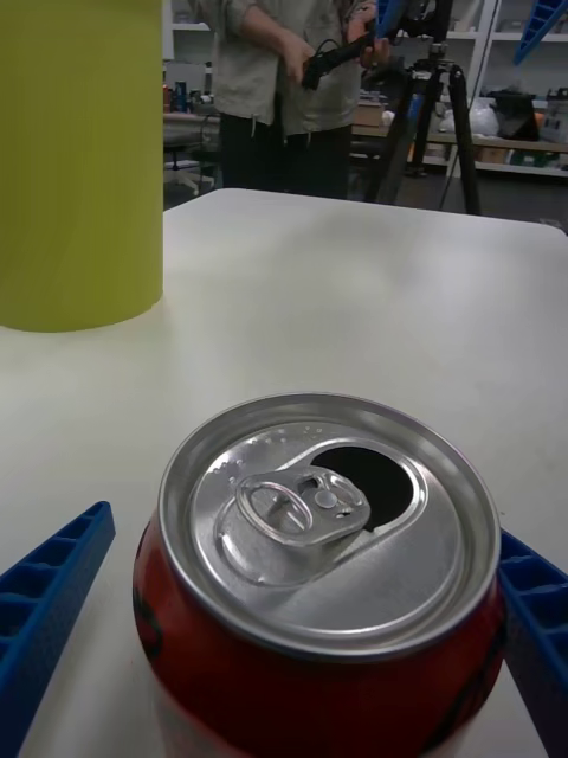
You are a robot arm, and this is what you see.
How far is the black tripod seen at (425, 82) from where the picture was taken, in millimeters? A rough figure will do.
1096
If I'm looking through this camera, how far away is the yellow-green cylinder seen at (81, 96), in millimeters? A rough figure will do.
294
